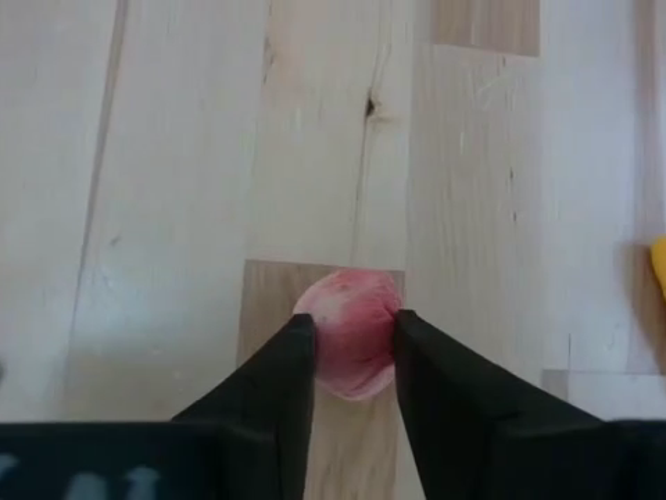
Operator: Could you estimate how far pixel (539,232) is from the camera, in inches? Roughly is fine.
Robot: 6 inches
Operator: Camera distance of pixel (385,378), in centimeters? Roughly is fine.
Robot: 12 centimeters
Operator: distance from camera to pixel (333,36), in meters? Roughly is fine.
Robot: 0.14 meters
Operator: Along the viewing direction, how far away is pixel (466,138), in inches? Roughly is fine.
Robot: 6 inches
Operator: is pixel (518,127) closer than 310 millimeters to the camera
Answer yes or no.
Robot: yes
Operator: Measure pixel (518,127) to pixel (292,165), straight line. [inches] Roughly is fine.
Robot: 3 inches
